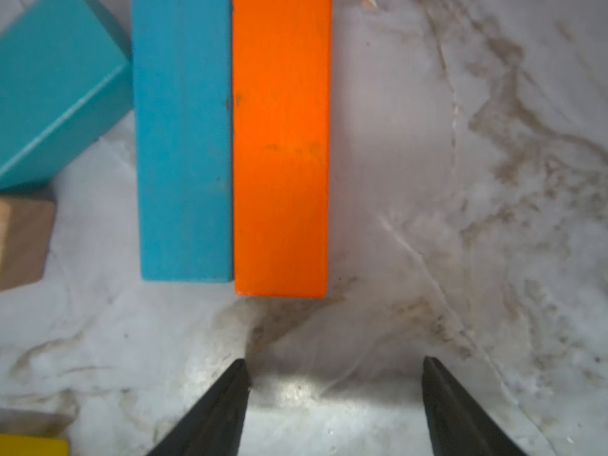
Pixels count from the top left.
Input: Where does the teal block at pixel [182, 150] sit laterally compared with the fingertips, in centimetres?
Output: Probably 4.8cm to the left.
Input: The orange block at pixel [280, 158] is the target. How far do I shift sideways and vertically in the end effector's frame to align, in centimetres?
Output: It's 1.8cm to the left and 7.0cm up in the gripper's frame.
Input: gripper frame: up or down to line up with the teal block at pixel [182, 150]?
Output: To aim directly at the teal block at pixel [182, 150], the end effector must shift, in its own frame, up.
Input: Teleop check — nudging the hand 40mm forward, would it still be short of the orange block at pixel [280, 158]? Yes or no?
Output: No
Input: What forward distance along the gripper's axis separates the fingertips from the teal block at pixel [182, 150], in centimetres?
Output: 1.6cm in the pointing direction.
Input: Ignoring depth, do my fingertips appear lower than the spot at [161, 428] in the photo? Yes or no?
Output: No.
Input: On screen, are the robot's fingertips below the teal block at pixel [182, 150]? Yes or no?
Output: Yes.
